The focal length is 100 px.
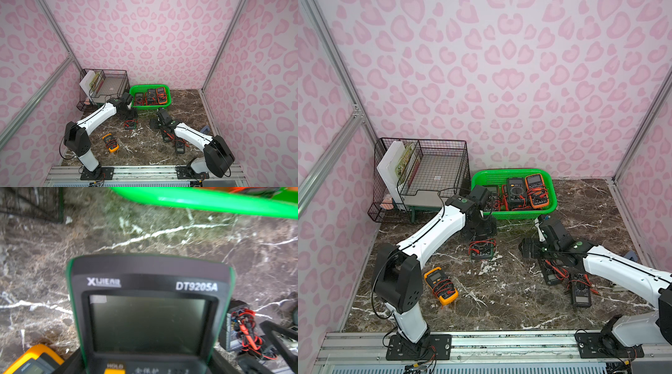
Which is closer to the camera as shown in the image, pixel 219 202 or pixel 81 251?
pixel 219 202

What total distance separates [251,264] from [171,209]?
24.0cm

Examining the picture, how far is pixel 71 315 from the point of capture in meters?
0.201

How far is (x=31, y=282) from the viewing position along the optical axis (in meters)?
0.177

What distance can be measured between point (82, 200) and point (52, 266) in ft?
0.372

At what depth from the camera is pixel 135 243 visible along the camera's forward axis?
196mm

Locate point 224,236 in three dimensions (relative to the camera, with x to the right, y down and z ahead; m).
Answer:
(0.172, -0.089, 0.227)

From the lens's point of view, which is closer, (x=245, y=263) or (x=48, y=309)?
(x=48, y=309)

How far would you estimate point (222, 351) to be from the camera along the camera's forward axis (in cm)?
30.4

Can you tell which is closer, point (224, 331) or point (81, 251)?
point (81, 251)

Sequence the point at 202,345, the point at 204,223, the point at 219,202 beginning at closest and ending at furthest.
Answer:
the point at 202,345 < the point at 219,202 < the point at 204,223

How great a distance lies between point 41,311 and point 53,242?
0.121 m

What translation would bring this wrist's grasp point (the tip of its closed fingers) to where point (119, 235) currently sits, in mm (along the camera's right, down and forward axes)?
(-48, -125, 93)

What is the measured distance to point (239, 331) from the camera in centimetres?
25.3

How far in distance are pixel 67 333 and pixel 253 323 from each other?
15.53 inches

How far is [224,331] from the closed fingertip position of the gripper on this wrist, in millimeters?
262

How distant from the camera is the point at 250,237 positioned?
0.241 m

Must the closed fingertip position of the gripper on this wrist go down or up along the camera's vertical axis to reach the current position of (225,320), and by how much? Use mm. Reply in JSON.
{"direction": "down", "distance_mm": 37}

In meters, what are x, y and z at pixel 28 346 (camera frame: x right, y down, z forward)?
(-0.224, 0.118, 0.198)

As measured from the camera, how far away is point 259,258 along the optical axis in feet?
0.847

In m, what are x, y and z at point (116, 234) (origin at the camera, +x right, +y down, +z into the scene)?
(-0.051, -0.077, 0.187)

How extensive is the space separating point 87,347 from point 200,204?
15.1cm

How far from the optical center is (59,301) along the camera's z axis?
19.2 cm

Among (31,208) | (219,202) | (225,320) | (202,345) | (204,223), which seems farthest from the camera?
(225,320)

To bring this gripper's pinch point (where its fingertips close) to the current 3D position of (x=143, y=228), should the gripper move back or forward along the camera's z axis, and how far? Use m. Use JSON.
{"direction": "forward", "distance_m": 0.098}

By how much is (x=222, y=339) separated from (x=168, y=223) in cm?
29.9

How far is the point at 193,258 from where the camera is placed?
4.9 cm
